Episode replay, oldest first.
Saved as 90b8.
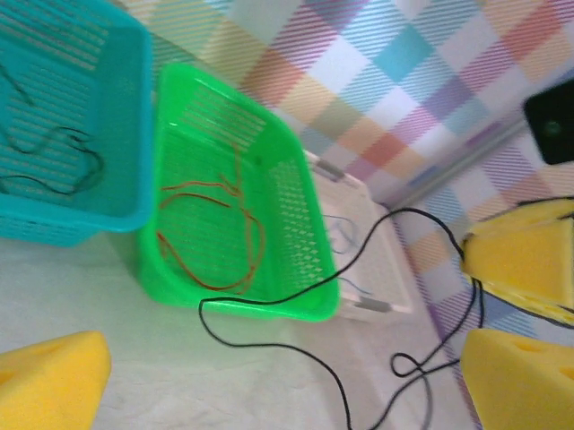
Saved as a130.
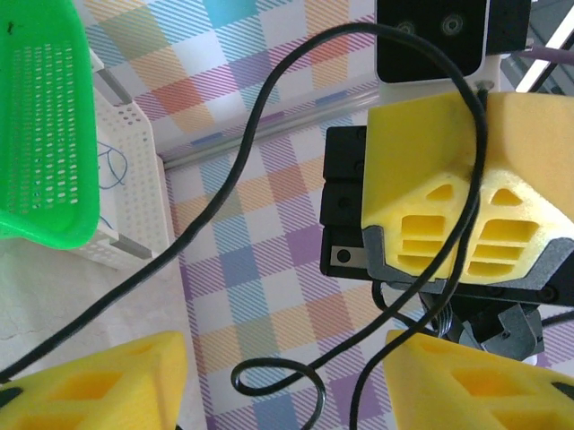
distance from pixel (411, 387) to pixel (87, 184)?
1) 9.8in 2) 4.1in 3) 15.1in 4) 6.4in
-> 3) 15.1in
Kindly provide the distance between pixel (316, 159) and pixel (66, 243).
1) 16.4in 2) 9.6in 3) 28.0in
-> 3) 28.0in
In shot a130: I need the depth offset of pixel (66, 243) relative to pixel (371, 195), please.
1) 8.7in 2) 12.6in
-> 1) 8.7in
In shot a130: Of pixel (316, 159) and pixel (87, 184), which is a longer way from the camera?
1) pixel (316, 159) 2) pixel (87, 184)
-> 1) pixel (316, 159)
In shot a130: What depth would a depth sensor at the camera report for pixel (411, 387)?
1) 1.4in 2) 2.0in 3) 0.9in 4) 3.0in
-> 4) 3.0in
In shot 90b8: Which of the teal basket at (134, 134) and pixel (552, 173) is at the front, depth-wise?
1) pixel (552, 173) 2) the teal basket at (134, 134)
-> 2) the teal basket at (134, 134)
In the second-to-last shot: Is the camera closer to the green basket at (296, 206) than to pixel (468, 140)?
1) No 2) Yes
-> 2) Yes
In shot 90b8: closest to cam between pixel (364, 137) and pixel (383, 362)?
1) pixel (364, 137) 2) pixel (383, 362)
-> 2) pixel (383, 362)
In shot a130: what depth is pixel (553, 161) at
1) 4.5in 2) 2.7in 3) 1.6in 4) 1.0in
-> 2) 2.7in
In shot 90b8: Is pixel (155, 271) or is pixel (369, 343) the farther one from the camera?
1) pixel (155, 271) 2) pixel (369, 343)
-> 2) pixel (369, 343)
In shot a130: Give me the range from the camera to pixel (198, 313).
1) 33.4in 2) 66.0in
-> 1) 33.4in
